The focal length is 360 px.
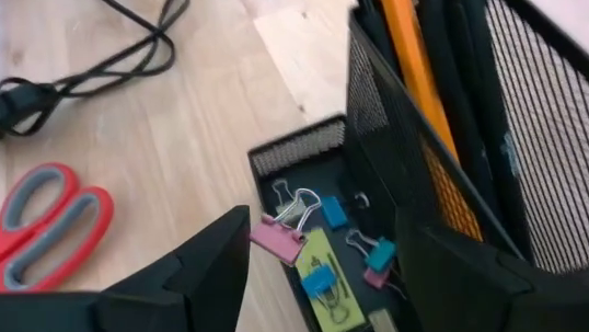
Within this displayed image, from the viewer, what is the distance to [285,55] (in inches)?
9.70

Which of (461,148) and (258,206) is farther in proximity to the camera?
(258,206)

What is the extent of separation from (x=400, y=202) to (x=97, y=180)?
0.179 metres

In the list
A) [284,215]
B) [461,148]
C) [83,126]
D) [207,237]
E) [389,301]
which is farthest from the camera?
[83,126]

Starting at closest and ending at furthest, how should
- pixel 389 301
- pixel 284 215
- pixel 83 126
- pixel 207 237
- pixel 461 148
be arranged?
pixel 207 237 → pixel 461 148 → pixel 389 301 → pixel 284 215 → pixel 83 126

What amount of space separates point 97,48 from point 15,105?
8.1 centimetres

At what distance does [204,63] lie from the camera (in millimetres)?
250

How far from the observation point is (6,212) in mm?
201

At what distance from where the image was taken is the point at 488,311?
0.065 m

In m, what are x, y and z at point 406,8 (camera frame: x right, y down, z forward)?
(0.033, -0.046, 0.104)

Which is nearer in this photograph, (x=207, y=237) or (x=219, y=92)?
(x=207, y=237)

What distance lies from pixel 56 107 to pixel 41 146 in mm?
31

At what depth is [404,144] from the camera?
0.120 m

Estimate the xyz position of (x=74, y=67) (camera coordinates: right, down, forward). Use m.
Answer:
(-0.165, -0.074, 0.260)

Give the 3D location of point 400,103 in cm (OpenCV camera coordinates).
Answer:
(3.3, -2.0, 11.1)

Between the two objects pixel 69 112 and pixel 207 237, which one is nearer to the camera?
pixel 207 237

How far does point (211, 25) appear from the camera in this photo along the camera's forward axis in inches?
10.47

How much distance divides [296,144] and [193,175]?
6.8 cm

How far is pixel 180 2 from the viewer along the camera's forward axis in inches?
10.93

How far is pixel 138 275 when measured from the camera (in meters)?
0.064

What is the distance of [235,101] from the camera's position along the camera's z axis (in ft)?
0.764

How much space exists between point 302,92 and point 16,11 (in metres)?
0.268
